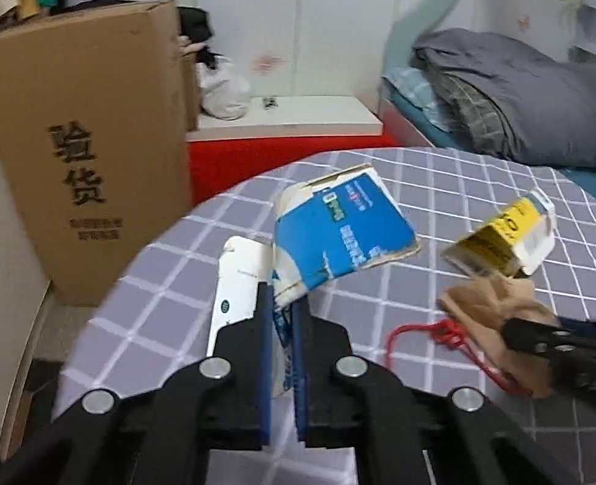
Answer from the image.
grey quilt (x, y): (529, 114)
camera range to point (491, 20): 129.2 cm
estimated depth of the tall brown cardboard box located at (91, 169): 75.0 cm
